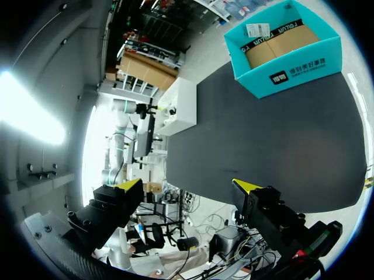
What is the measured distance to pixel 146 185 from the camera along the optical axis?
9.748ft

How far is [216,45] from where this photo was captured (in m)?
1.975

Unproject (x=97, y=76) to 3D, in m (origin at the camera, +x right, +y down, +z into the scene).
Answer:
(-3.662, -2.505, 3.578)

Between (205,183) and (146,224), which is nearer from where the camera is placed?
(205,183)

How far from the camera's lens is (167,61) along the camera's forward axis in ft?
10.099

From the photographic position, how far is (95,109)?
150.01 inches

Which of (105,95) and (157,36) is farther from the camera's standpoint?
(105,95)

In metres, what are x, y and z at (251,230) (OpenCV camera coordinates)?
(0.598, 0.869, 0.789)

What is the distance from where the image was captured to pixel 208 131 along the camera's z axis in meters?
0.640

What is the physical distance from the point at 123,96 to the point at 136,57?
2.334m

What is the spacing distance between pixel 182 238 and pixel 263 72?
8.445 feet

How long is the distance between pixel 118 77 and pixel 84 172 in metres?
3.787

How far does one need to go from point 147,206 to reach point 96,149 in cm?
320.2

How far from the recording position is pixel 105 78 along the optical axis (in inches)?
160.91

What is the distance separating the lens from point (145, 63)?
2.888 meters

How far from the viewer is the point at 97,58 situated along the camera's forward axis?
276.3cm

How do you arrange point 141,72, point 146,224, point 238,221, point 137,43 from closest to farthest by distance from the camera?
point 238,221
point 146,224
point 137,43
point 141,72
